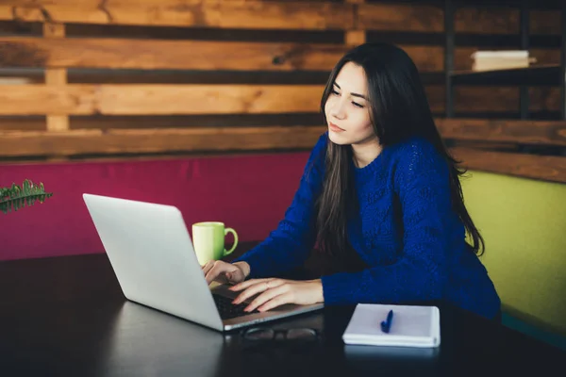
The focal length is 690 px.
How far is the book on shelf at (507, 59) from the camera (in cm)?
306.8
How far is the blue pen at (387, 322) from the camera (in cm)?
106.0
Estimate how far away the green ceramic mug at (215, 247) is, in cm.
158.6
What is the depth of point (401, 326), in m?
1.06
